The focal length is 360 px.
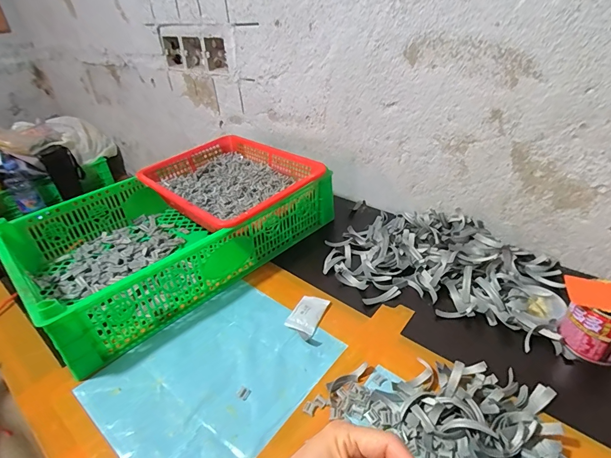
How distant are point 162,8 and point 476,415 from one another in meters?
0.994

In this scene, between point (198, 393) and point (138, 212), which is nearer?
point (198, 393)

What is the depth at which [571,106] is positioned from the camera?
45.4cm

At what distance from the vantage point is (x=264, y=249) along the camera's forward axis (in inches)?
23.41

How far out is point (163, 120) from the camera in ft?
3.717

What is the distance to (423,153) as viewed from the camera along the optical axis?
610mm

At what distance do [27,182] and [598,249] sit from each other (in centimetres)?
144.8

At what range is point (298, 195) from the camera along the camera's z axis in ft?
1.991

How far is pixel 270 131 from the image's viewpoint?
826mm

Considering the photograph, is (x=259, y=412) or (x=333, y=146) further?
(x=333, y=146)

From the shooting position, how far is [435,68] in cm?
53.6

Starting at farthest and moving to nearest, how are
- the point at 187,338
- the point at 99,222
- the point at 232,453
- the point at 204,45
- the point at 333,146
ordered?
the point at 204,45 → the point at 333,146 → the point at 99,222 → the point at 187,338 → the point at 232,453

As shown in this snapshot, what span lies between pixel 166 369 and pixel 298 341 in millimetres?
159

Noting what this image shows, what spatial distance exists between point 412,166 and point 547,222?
8.71 inches

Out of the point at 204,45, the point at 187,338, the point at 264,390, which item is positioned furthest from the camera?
the point at 204,45

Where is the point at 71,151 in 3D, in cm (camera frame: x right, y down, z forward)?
(-80.7, -26.8, 125.4)

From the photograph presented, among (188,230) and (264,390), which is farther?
(188,230)

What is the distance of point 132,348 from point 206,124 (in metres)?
0.663

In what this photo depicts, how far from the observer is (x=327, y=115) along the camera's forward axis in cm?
70.7

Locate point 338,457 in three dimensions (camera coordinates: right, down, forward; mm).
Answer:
(24, 163, 260)

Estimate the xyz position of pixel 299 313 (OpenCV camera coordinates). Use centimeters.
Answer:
(-0.8, 11.4, 48.6)

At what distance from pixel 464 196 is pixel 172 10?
770mm

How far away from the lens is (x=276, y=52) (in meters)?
0.710
